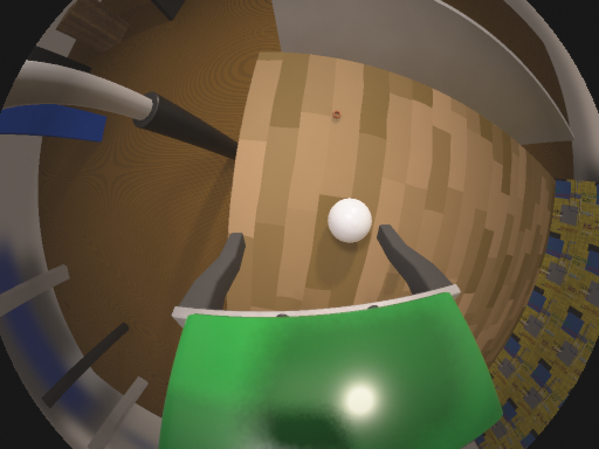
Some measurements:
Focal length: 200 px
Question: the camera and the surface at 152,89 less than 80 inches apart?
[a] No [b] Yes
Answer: b

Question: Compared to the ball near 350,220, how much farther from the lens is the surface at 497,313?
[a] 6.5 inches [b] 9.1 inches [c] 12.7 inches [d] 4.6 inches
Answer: d

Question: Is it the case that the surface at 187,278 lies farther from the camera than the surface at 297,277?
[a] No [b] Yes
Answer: b

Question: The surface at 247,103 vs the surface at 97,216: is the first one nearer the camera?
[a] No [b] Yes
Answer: b

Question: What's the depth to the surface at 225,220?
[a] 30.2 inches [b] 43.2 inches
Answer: b

